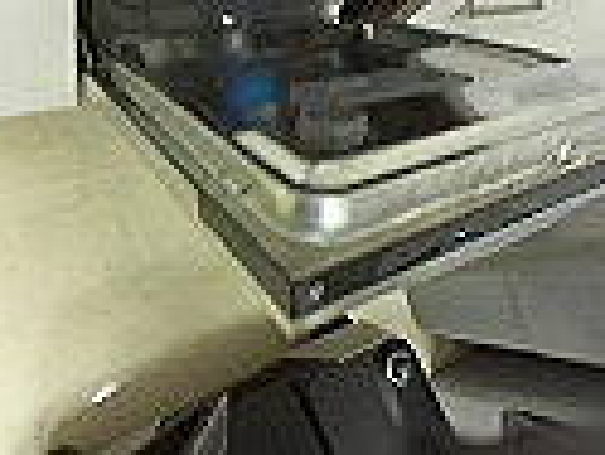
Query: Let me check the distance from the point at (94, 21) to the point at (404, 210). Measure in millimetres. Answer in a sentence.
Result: The 3D distance between the point at (94, 21) and the point at (404, 210) comes to 571 mm.
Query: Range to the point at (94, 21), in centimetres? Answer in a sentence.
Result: Measured from the camera, the point at (94, 21) is 64 cm away.
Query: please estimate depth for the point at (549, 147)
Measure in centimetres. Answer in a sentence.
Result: Along the camera's viewing axis, the point at (549, 147) is 40 cm out.
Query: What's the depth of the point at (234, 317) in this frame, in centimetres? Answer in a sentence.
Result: The point at (234, 317) has a depth from the camera of 95 cm.
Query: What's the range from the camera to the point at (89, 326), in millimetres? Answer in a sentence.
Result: From the lens, the point at (89, 326) is about 823 mm away.
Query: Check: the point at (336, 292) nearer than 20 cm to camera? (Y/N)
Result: N
